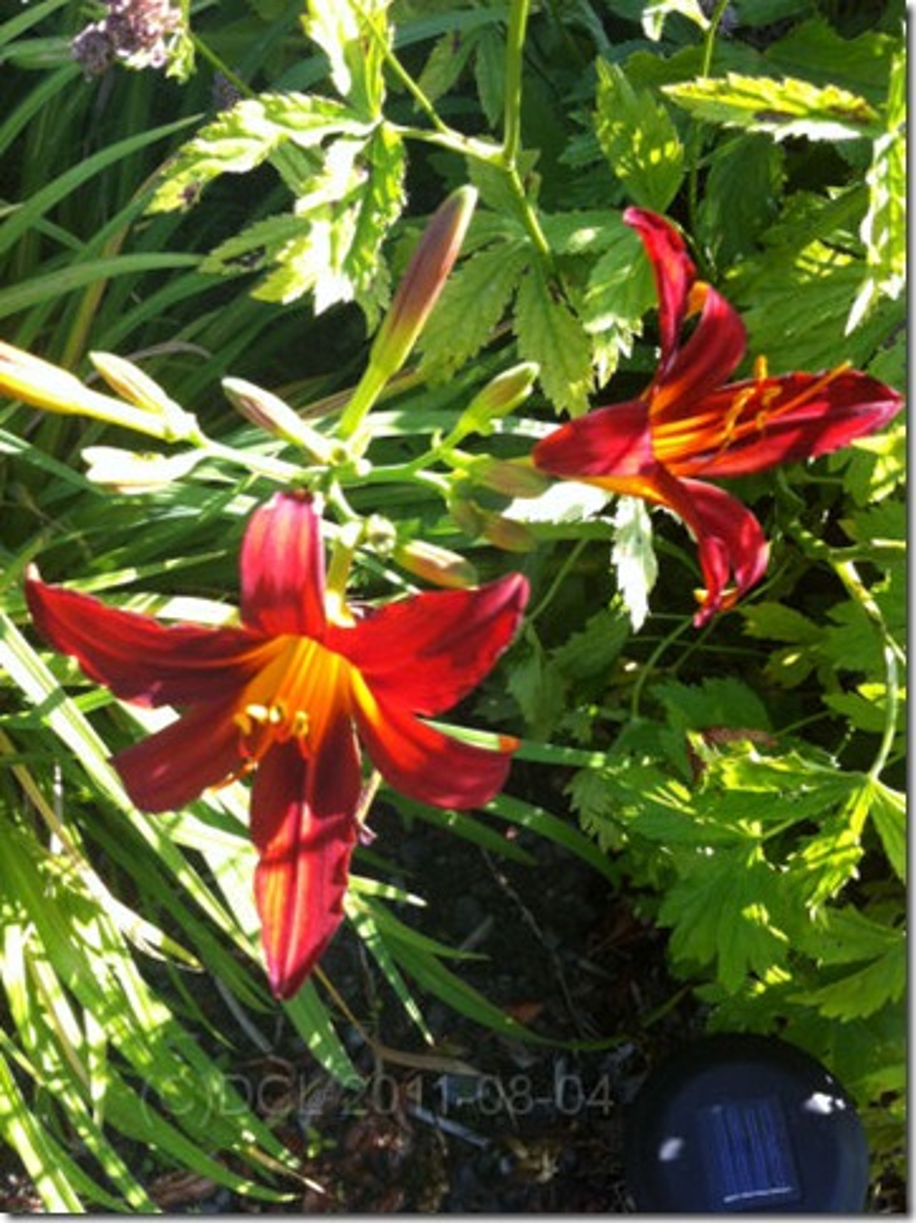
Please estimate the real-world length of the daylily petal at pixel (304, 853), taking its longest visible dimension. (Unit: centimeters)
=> 6.4 centimeters
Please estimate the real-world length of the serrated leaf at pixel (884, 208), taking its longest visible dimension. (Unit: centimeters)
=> 6.5 centimeters
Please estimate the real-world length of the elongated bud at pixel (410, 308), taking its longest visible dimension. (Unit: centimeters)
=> 6.5 centimeters
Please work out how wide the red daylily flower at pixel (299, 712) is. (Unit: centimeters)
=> 10.8 centimeters
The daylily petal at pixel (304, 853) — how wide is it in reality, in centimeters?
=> 2.1 centimeters
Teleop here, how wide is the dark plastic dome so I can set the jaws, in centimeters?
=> 6.8 centimeters
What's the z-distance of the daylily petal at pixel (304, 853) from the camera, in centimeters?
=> 58.6 centimeters
